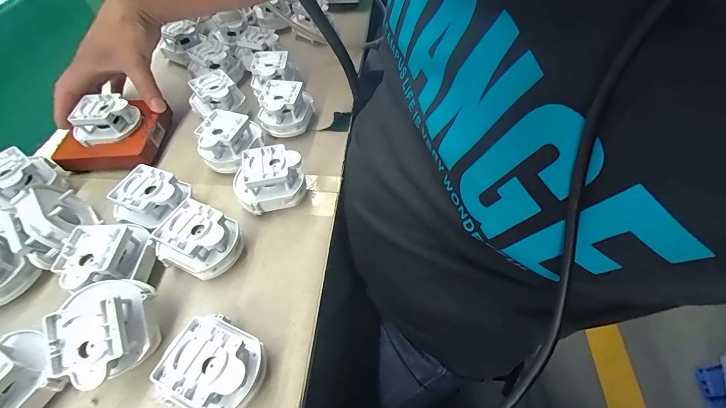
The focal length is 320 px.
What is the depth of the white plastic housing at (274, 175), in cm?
33.2
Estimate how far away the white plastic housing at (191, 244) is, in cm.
28.8
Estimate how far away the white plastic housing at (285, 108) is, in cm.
39.4
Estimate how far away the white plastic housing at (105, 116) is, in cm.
35.9
